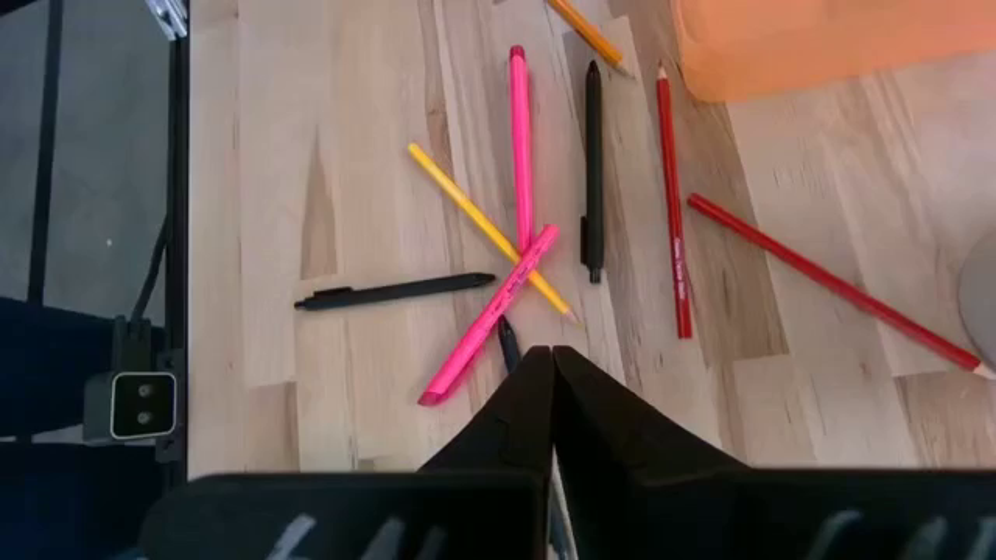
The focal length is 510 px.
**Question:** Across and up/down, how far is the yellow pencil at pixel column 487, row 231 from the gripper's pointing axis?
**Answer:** Left 0.024 metres, down 0.030 metres.

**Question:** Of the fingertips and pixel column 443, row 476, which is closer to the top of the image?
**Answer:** The fingertips.

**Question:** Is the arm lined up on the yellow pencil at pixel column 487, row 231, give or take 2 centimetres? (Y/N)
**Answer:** N.

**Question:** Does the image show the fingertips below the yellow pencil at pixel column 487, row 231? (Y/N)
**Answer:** Y.

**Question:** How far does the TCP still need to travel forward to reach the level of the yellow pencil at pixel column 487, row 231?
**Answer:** 0.221 metres.

